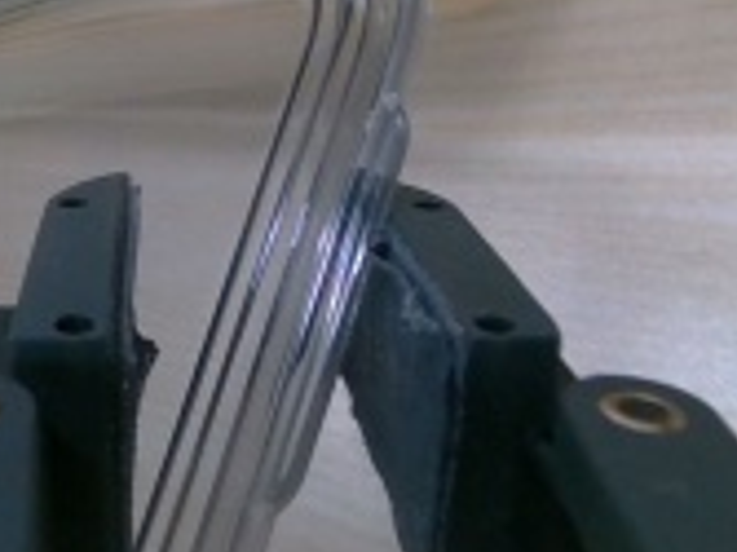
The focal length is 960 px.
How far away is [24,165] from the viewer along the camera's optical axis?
203mm

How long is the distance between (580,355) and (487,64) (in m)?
0.05

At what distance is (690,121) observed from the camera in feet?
0.44

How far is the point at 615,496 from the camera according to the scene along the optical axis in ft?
0.22

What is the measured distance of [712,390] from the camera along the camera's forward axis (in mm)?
120

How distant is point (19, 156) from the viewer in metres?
0.20

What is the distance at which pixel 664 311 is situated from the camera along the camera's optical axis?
126 mm

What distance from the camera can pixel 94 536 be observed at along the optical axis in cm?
7.7

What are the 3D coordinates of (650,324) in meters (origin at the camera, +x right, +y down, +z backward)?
(0.033, 0.005, -0.126)

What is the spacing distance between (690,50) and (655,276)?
32 mm

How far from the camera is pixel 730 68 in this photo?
0.439ft

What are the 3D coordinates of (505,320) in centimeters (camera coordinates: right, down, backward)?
(1.0, 0.3, -7.8)

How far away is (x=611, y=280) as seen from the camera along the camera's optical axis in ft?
0.43

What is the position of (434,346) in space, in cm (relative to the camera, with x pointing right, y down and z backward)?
(0.5, 0.5, -8.0)

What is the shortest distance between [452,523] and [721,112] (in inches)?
2.97
